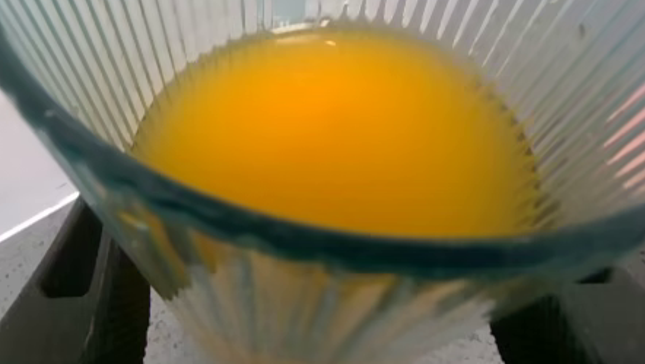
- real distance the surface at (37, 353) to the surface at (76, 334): 0.006 m.
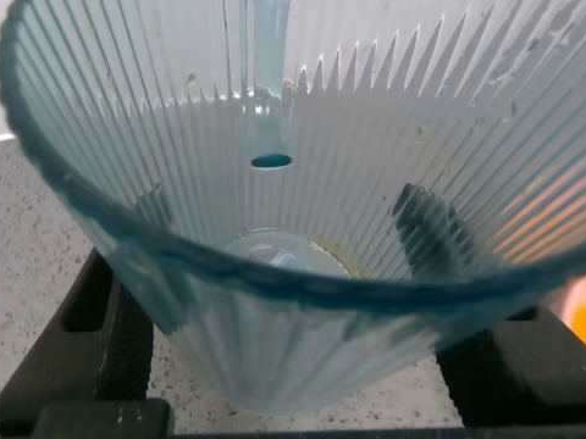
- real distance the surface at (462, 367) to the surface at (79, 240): 0.243 m.
